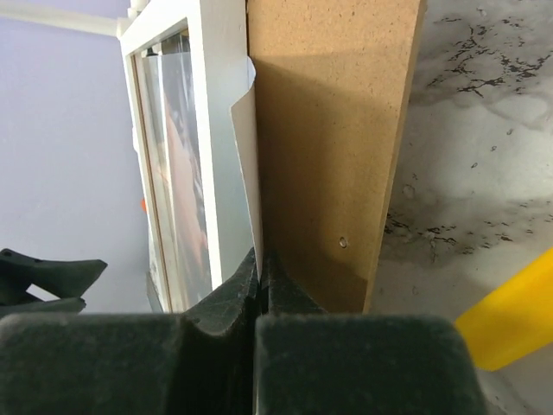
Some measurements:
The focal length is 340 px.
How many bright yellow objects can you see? Just one.
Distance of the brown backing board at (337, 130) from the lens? 4 inches.
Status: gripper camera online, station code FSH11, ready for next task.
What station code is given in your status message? The station code is FSH11.
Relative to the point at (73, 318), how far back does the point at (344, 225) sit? 3 inches.
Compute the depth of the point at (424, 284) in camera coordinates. 5 inches.
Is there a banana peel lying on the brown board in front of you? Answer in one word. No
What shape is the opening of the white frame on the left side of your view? The opening of the white frame is rectangular.
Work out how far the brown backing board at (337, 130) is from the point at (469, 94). 2 inches.
